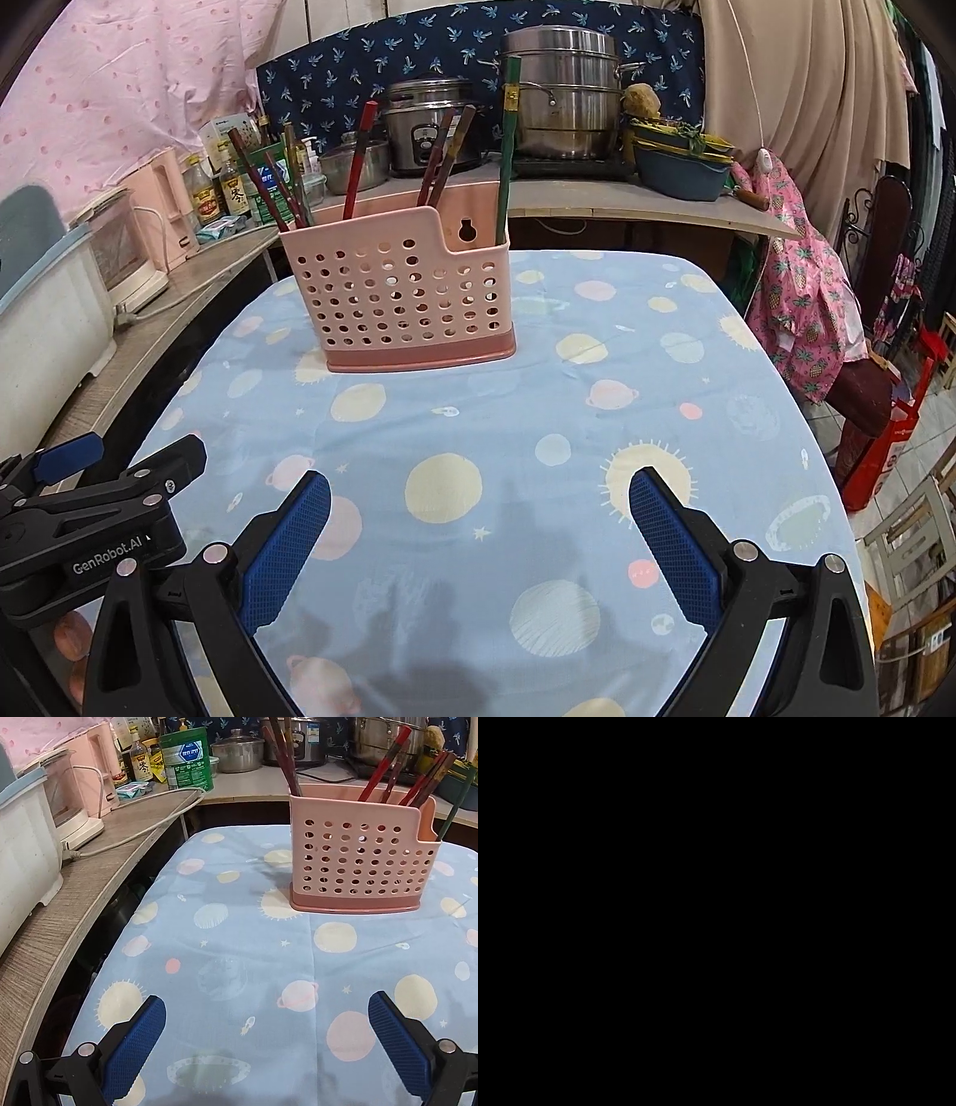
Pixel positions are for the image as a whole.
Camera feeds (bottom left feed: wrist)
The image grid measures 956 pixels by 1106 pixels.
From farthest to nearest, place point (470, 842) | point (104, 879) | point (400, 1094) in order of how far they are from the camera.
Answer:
point (470, 842) > point (104, 879) > point (400, 1094)

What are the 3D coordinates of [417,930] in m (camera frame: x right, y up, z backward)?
(0.223, -0.021, -0.258)

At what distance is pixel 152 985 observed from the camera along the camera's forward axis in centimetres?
26.3

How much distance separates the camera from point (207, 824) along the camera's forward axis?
2.300 feet

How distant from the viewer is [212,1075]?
0.186m

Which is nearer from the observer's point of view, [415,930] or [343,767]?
[415,930]

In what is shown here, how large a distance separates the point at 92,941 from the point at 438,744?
49.77 inches

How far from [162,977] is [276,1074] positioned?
6.37 inches

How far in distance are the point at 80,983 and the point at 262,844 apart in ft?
1.669

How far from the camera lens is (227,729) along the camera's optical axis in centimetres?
95.6

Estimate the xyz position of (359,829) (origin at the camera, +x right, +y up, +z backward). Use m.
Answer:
(0.121, 0.085, -0.225)

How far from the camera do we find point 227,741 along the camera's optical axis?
0.699 metres

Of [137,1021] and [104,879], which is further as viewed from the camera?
[104,879]

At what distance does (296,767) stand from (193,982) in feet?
2.584

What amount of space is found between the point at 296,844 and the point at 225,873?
158mm

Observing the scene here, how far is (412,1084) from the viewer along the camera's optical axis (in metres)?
0.054

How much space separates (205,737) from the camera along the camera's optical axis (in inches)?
21.17

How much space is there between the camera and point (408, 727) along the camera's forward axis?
0.135m

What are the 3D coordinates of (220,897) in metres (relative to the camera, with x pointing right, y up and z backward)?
(-0.025, 0.019, -0.354)

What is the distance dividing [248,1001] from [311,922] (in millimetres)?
125

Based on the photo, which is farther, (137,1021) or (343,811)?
(343,811)

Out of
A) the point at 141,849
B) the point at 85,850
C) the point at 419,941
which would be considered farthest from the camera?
the point at 85,850

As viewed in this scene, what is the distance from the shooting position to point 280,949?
0.898ft
